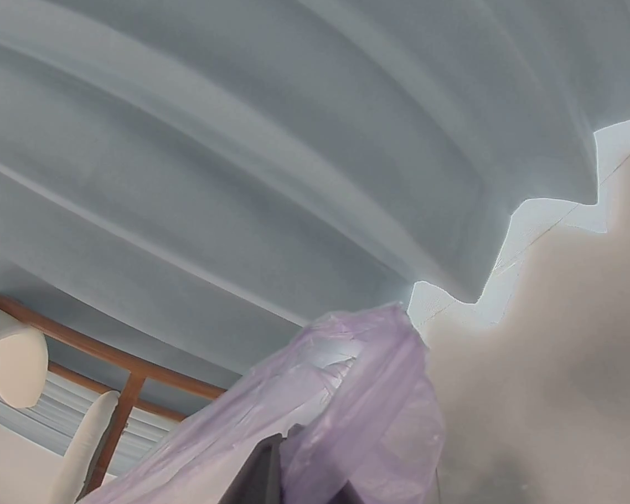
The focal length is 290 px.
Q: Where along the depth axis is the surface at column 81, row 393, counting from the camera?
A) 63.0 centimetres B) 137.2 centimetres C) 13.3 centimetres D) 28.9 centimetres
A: A) 63.0 centimetres
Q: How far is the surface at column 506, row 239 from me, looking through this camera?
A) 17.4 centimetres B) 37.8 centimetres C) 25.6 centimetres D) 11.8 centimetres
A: B) 37.8 centimetres
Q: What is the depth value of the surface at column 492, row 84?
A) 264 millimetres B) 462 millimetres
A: A) 264 millimetres
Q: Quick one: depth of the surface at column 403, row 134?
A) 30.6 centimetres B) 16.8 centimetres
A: A) 30.6 centimetres
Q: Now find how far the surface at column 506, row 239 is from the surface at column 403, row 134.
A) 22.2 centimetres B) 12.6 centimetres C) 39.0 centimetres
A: A) 22.2 centimetres
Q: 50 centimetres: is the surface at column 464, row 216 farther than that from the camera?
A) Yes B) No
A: B) No
